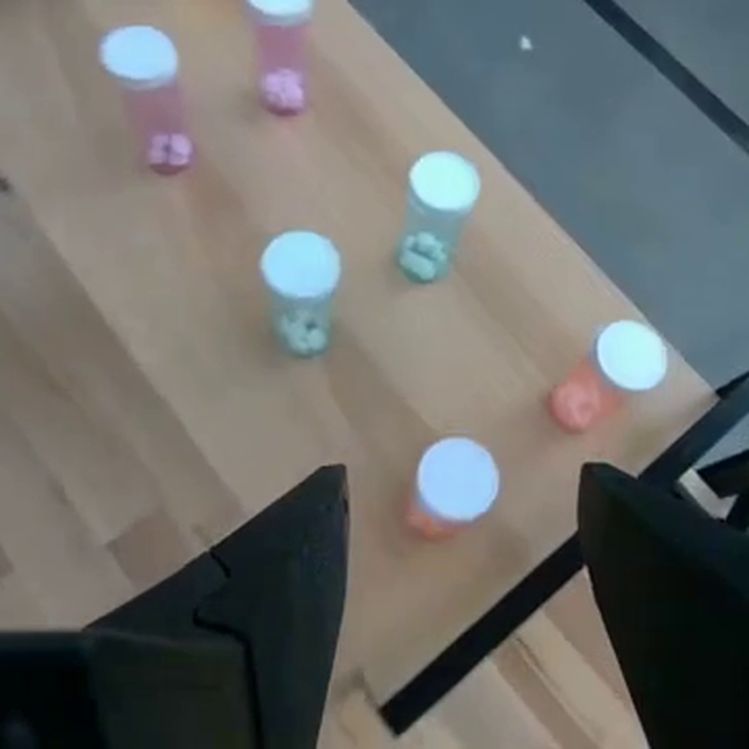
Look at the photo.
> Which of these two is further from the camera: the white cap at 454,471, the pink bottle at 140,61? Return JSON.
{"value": "pink bottle"}
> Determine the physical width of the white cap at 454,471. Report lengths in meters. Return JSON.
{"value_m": 0.026}
